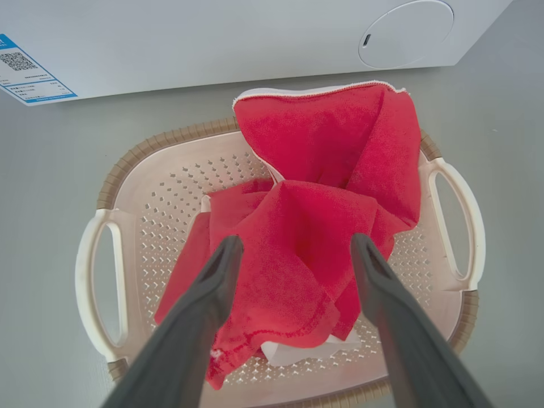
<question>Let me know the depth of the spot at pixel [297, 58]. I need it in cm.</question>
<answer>32.4 cm</answer>
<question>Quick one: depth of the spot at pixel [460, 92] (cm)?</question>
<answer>36.2 cm</answer>
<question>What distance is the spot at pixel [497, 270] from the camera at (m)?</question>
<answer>0.315 m</answer>
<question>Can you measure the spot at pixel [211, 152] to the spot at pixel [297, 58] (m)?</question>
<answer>0.178 m</answer>
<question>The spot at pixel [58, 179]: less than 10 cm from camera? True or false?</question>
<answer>False</answer>
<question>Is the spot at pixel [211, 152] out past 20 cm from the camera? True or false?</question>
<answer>True</answer>
